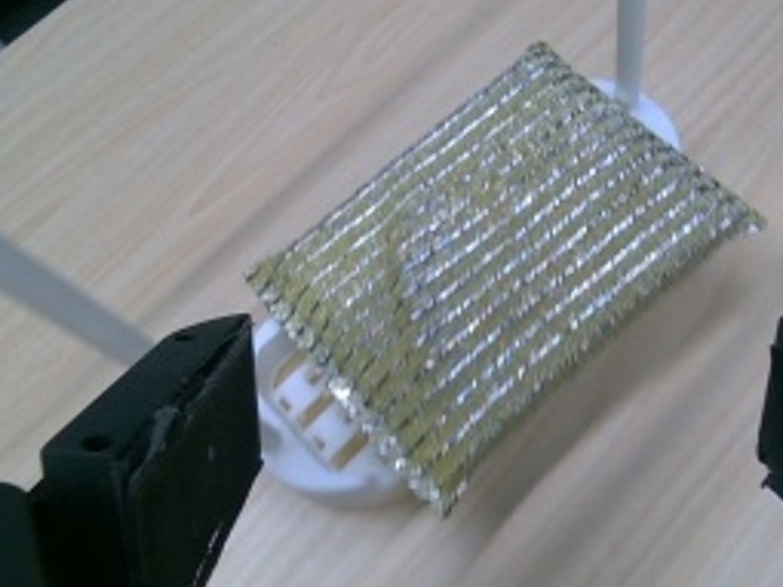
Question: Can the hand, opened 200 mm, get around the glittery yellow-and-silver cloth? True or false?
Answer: True.

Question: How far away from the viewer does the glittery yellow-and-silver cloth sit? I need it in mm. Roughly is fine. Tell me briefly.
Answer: The depth of the glittery yellow-and-silver cloth is 189 mm.

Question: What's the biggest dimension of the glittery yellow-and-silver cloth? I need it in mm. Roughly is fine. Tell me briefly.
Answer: At full length, the glittery yellow-and-silver cloth measures close to 119 mm.

